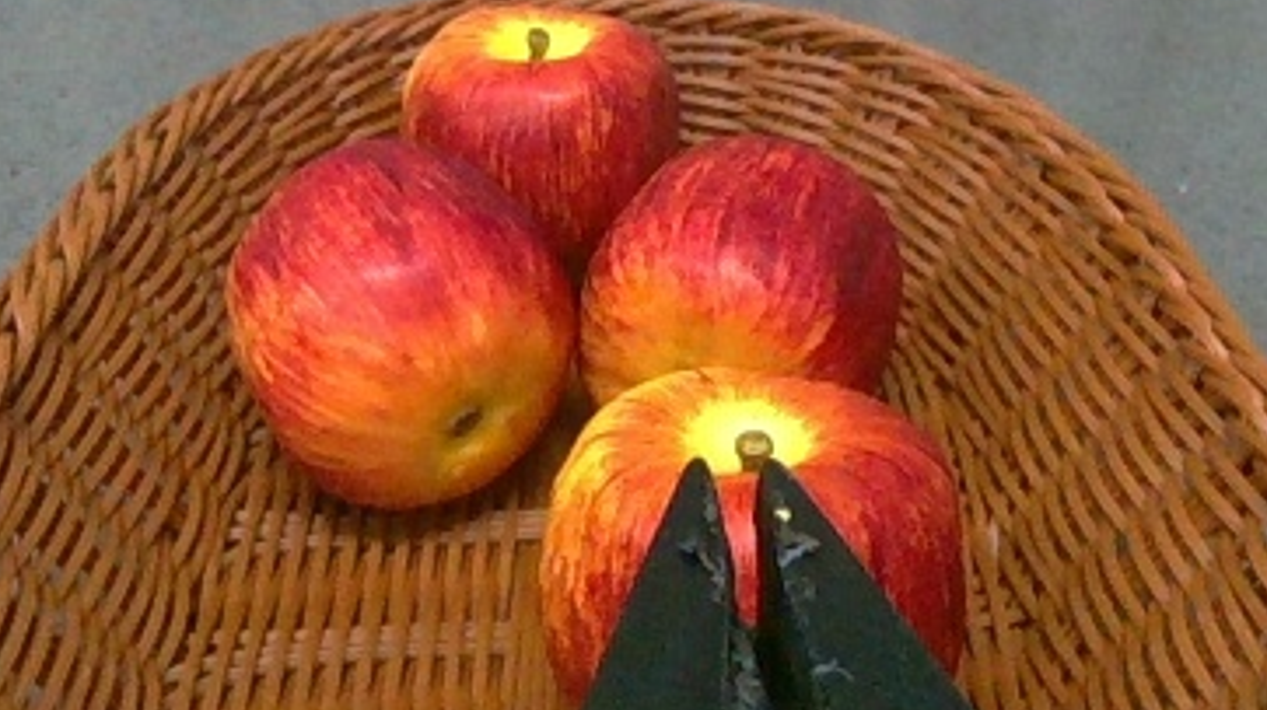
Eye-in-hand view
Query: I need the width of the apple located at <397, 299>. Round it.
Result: 3 inches
